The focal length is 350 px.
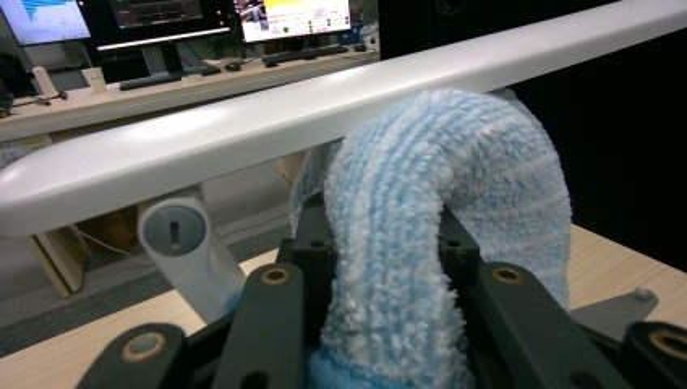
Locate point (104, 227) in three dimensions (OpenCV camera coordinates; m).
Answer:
(-1.143, 0.155, 1.670)

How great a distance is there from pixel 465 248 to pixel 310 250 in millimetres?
34

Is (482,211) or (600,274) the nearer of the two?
(482,211)

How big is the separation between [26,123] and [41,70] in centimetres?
38.5

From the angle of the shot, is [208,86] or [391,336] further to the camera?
[208,86]

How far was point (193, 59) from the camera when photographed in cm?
188.0

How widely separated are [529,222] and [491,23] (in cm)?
134.0

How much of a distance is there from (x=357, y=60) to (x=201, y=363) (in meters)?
1.749

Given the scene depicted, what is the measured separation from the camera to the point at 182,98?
1.389m

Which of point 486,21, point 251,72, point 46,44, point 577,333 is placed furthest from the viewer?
point 46,44

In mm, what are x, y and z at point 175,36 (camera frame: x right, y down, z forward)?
(-809, -767, 1687)

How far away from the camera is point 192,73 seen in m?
1.632

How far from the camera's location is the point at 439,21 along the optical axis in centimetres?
134.0

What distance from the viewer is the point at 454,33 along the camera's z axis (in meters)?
1.317

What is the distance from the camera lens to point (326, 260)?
0.254 ft

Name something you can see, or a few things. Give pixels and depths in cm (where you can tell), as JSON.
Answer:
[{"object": "cloth", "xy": [405, 243], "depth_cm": 7.5}, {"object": "bar", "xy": [242, 138]}]

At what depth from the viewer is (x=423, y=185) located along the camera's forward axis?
80 millimetres

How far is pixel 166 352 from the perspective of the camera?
55 millimetres
